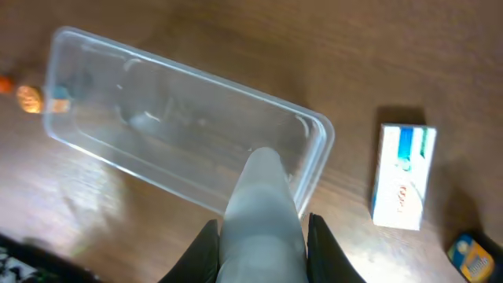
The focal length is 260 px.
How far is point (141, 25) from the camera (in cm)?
35.9
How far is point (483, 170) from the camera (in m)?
0.298
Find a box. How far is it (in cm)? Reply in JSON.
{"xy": [407, 140], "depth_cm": 28.6}
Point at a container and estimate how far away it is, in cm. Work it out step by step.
Position in the image: (165, 120)
Opposite edges: (158, 185), (200, 70)
Size in the image = √((200 − 158)² + (185 − 70)²) = 122 px
True size ≈ 18.7 cm
Depth = focal length × true size ÷ size in the image = 260 × 18.7 ÷ 122 = 39.9 cm
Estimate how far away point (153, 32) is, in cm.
35.7
